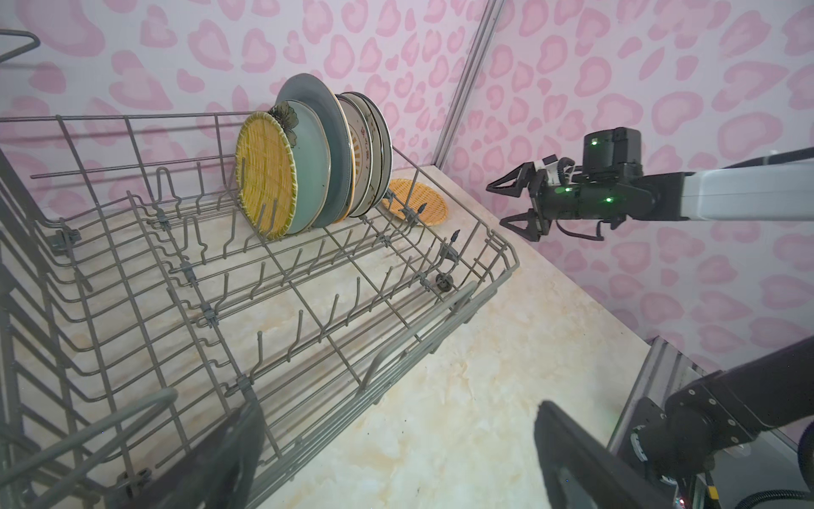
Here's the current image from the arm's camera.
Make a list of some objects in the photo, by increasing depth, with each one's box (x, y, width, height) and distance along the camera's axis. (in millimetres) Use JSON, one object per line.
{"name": "dark gray plate", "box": [276, 73, 78, 155], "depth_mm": 428}
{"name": "light blue plate", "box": [270, 100, 61, 134], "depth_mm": 444}
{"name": "yellow woven plate", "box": [235, 112, 62, 128], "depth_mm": 447}
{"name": "yellow woven plate", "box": [382, 179, 66, 47], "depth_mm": 716}

